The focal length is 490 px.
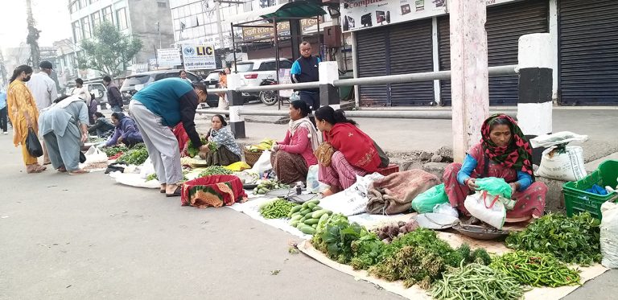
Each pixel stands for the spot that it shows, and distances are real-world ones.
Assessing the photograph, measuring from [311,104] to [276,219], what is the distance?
3.17m

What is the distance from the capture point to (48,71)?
1038 cm

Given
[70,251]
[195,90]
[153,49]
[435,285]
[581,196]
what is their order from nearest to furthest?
[435,285] → [581,196] → [70,251] → [195,90] → [153,49]

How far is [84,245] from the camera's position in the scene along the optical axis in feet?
14.5

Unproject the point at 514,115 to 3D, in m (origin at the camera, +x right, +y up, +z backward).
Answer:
(1.95, 0.33, -4.62)

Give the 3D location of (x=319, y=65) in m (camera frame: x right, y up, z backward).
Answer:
(0.15, 1.18, -6.80)

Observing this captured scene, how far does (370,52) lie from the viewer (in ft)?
43.6

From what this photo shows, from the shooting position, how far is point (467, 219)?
4.23m

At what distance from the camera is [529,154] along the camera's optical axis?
3928 mm

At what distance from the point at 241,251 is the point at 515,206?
2.24 m

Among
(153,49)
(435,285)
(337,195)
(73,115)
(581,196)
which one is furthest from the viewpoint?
(153,49)

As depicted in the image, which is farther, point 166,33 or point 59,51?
point 59,51

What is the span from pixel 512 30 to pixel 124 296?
937cm

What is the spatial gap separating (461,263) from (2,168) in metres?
9.70

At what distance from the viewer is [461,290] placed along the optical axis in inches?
110

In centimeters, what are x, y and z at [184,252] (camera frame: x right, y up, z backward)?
(-104, -86, -407)

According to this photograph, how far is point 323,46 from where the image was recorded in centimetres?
1638

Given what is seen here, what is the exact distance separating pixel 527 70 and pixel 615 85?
5833 millimetres

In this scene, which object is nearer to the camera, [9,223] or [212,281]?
[212,281]

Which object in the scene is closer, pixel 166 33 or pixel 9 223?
pixel 9 223

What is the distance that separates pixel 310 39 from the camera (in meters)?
21.0

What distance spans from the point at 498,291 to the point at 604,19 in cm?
792

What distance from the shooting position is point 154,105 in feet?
20.1
